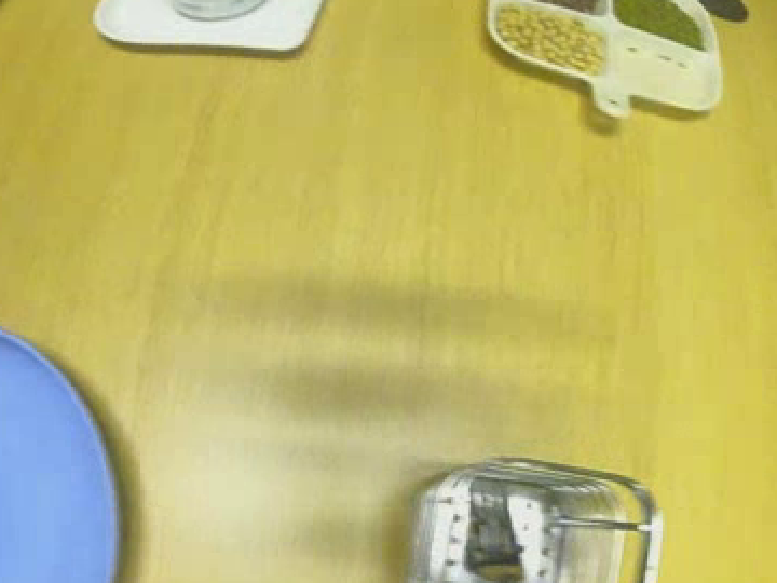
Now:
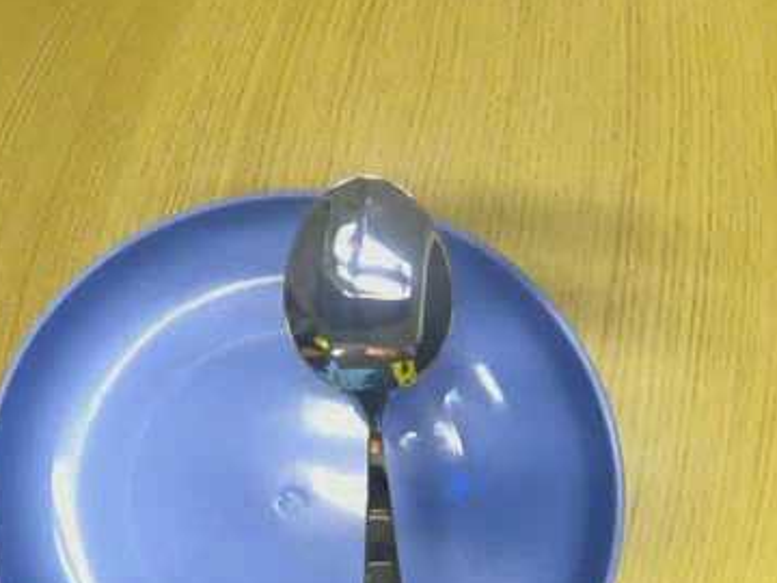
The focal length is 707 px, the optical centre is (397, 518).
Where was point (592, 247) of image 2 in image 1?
[136, 320]
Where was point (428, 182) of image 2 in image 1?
[24, 291]
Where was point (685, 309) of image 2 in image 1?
[200, 361]
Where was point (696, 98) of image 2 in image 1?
[239, 181]
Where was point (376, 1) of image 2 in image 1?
[16, 138]
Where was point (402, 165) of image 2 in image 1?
[12, 279]
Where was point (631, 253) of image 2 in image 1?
[163, 321]
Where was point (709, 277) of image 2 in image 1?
[222, 333]
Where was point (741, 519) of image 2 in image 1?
[250, 517]
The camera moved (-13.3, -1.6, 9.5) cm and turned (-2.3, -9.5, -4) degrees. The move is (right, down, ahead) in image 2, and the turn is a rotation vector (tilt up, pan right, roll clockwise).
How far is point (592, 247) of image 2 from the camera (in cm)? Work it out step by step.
In image 1: (136, 320)
Lens distortion: too large to triangulate
Estimated depth ≈ 22.4 cm
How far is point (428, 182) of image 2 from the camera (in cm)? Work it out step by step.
In image 1: (24, 291)
Lens distortion: too large to triangulate
Estimated depth ≈ 22.4 cm
